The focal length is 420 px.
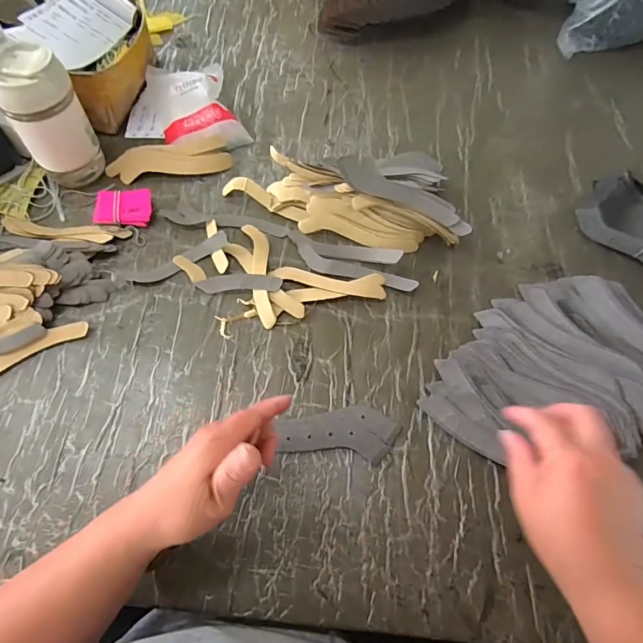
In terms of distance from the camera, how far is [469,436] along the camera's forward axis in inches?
16.92

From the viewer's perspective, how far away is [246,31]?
2.350ft

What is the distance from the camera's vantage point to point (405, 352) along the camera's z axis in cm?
47.7

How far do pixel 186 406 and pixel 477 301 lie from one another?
0.353 meters

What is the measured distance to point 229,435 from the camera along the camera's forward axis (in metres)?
0.306

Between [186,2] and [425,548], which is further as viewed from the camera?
[186,2]

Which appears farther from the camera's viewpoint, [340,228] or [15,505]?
[340,228]

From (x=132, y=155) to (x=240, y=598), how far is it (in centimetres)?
54.2

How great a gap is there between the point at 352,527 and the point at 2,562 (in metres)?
0.317

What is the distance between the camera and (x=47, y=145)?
0.475 meters

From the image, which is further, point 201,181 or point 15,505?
point 201,181

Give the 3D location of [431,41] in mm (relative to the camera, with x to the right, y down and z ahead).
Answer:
(187, -484, 741)

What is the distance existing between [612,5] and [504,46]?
0.479 ft

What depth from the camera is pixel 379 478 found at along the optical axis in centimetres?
41.4

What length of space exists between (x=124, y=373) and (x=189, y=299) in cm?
11.1

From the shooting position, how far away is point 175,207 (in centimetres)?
54.6

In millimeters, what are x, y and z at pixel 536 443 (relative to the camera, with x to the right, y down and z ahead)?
(162, 93, 333)

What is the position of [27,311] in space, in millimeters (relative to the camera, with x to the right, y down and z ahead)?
(-327, -11, 440)

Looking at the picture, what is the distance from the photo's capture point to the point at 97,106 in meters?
0.542

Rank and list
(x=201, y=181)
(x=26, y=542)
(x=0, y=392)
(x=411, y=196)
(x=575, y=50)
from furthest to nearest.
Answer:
(x=575, y=50), (x=201, y=181), (x=411, y=196), (x=0, y=392), (x=26, y=542)

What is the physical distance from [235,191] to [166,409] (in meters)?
0.300

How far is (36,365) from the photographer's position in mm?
434

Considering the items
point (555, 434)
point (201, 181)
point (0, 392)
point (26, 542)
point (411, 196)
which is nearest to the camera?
point (555, 434)
